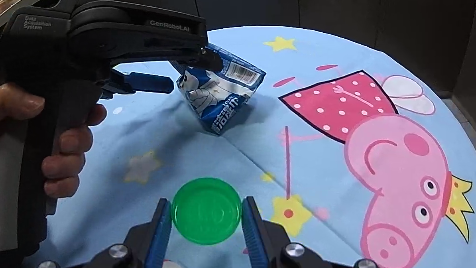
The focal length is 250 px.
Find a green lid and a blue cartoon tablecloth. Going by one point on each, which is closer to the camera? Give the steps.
Green lid: at (206, 215), depth ≈ 12.4 cm
Blue cartoon tablecloth: at (306, 124), depth ≈ 21.4 cm
Comparison: 12.4 < 21.4
Closer: green lid
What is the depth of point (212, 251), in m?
0.153
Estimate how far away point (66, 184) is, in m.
0.127
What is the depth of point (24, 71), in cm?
9.9
